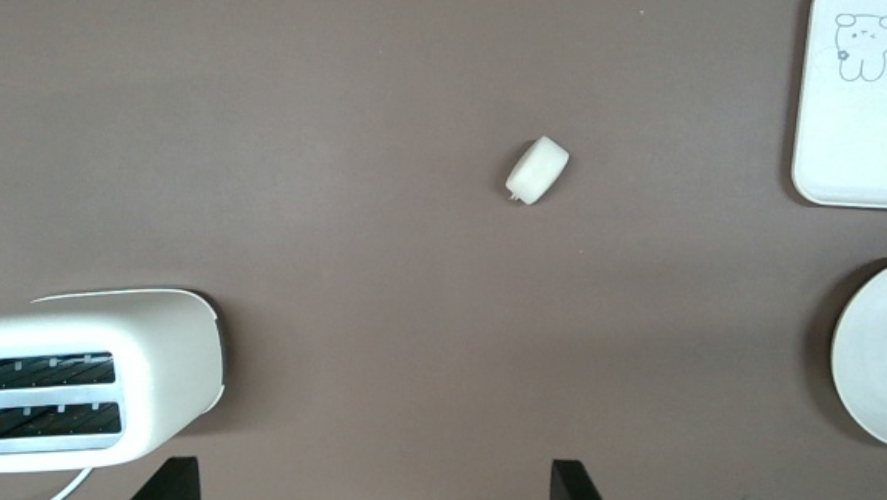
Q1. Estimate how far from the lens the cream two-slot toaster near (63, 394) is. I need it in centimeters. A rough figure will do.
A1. approximately 50cm

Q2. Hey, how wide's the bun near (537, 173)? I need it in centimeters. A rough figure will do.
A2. approximately 4cm

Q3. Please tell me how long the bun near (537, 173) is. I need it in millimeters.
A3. approximately 65mm

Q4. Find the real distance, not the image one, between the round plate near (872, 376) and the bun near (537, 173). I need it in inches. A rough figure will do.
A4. approximately 16in

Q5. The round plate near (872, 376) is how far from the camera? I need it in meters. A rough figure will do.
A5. approximately 0.60m

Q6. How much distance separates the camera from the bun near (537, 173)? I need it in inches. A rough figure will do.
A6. approximately 22in

